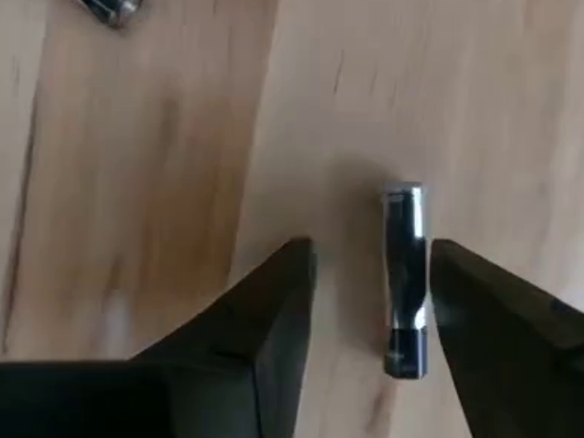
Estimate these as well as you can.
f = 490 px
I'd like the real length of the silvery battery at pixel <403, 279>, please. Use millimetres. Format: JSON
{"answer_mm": 38}
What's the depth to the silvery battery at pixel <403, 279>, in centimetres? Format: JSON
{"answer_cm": 9.4}
